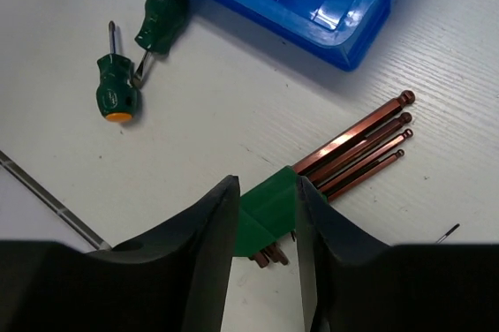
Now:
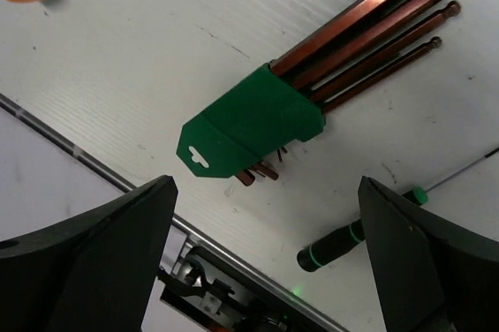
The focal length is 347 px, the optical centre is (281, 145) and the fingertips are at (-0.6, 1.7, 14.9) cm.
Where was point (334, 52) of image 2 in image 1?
[334, 159]
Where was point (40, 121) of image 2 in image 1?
[78, 219]
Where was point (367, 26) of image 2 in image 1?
[356, 142]
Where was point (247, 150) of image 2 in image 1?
[267, 230]
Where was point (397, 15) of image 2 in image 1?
[375, 136]
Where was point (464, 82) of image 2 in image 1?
[422, 181]
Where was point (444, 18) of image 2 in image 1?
[404, 138]
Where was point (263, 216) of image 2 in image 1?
[270, 306]
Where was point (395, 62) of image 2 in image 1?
[375, 166]
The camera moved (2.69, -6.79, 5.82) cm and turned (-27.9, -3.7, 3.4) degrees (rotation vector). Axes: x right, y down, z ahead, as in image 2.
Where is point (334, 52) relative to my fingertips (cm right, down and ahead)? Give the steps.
Match in image 1: (334, 159)
Lens distortion: small
Corrected for the turn = (334, 159) rotated by (27.9, 3.7, -3.4) degrees = (360, -27)
Shift in y = -27 - 52 = -79 px
Pixels from centre = -27 - 145 = -172 px
Depth = (focal length * move down - pixels from centre * move ahead) / shift = (347 * (-6.79) - (-172) * 5.82) / (-79) = (-2356.13 - (-1001.04)) / (-79) = -1355.09 / (-79) = 17.2 cm
Right of the camera = (x - centre x) * depth / focal length = (334 - 281) * 17.2 / 347 = 2.6 cm
Down from the camera = (y - centre y) * depth / focal length = (52 - 145) * 17.2 / 347 = -4.6 cm
Offset = (right, down, depth) - fingertips = (2.6, -4.6, 17.2) - (-0.6, 1.7, 14.9) = (3.2, -6.3, 2.3) cm
Between the fingers? no
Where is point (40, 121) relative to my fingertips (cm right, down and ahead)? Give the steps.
Match in image 1: (78, 219)
Lens distortion: small
Corrected for the turn = (78, 219) rotated by (27.9, 3.7, -3.4) degrees = (105, 58)
Shift in x = 105 - 40 = 65 px
Pixels from centre = 105 - 281 = -176 px
Depth = (focal length * move right - pixels from centre * move ahead) / shift = (347 * 2.69 - (-176) * 5.82) / 65 = (933.43 - (-1024.32)) / 65 = 1957.75 / 65 = 30.1 cm
Right of the camera ≈ -21.3 cm
Down from the camera ≈ -2.1 cm
Offset = (right, down, depth) - fingertips = (-21.3, -2.1, 30.1) - (-0.6, 1.7, 14.9) = (-20.7, -3.8, 15.2) cm
Between the fingers? no
